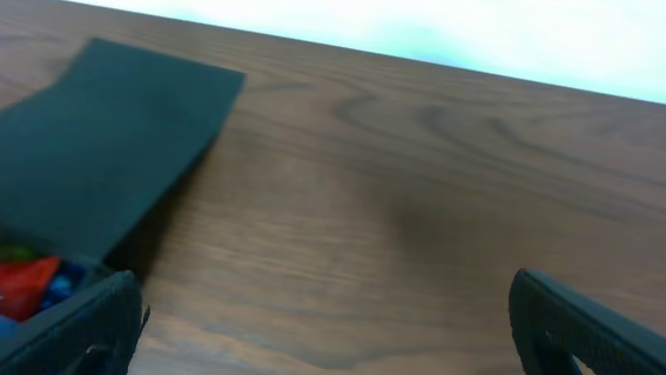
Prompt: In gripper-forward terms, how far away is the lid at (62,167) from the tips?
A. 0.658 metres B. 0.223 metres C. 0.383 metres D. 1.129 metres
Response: B

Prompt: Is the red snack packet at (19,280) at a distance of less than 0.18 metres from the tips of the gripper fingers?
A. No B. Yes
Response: A

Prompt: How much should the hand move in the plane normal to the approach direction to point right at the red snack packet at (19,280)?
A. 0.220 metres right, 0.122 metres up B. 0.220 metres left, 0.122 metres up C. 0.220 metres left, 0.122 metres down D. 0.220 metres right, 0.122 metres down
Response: C

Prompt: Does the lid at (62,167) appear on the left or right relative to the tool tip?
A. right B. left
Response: B

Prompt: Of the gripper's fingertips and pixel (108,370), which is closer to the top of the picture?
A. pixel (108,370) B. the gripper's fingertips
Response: B

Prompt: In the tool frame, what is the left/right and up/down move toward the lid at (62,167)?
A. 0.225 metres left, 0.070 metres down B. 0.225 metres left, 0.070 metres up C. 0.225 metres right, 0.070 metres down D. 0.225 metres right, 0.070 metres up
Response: A

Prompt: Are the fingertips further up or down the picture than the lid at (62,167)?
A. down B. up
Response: A

